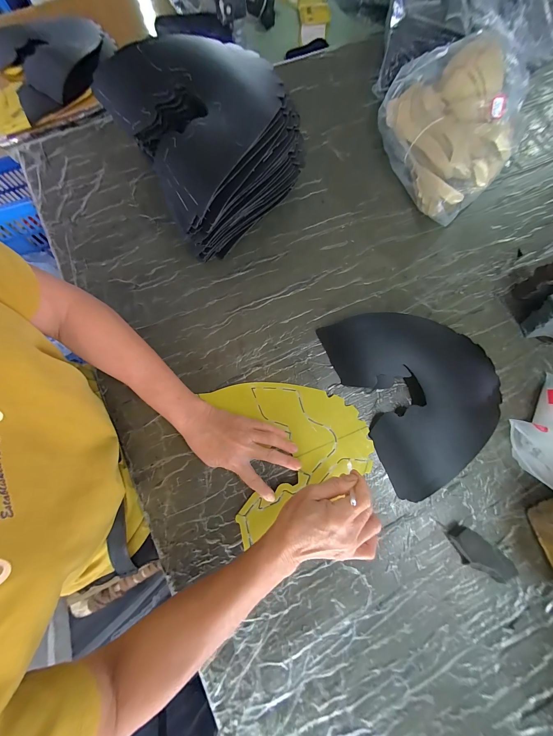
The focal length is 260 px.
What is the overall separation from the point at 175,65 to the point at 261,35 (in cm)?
49.3

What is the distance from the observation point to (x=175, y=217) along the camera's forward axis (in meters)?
0.35

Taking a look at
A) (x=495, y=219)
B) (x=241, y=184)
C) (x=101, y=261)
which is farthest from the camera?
(x=495, y=219)

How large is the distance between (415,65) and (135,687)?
0.86 m

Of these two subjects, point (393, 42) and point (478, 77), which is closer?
point (478, 77)

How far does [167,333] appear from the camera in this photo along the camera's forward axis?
0.40 meters

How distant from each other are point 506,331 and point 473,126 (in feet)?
1.06

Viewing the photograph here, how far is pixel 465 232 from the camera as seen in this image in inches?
18.19

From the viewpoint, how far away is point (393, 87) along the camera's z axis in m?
0.43

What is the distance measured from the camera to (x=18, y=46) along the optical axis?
0.51 m

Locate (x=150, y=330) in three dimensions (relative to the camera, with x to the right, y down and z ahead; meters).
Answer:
(-0.198, -0.060, 0.403)

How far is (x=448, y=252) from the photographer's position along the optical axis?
45.0cm

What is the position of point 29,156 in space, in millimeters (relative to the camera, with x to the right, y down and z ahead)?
(-425, -365, 442)

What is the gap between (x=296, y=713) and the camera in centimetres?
30.2

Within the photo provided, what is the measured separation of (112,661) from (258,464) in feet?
0.74

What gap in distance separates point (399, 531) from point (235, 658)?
25.8 cm

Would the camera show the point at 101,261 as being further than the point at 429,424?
Yes

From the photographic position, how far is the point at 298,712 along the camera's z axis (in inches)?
11.93

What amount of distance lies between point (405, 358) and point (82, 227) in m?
0.56

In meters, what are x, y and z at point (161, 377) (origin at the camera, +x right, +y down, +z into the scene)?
(-0.147, 0.012, 0.328)

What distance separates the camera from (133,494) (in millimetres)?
365

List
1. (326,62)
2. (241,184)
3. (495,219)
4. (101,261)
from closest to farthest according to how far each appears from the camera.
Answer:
(241,184) < (101,261) < (495,219) < (326,62)
